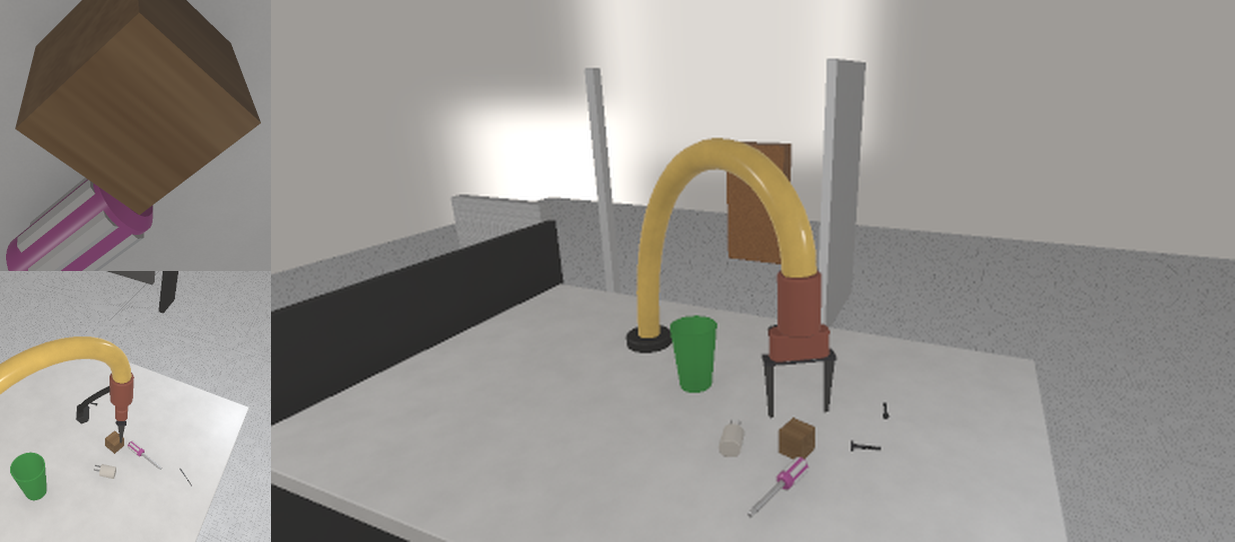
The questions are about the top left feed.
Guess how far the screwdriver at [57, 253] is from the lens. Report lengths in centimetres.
Approximately 16.5 centimetres.
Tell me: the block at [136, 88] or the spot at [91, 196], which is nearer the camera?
The block at [136, 88].
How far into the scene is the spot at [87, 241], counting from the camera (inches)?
I'd estimate 6.3 inches.
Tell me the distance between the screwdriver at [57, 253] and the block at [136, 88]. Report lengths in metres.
The distance is about 0.070 metres.
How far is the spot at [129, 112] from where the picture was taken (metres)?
I'd estimate 0.118 metres.
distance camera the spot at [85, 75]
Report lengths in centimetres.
Estimated at 11.3 centimetres.
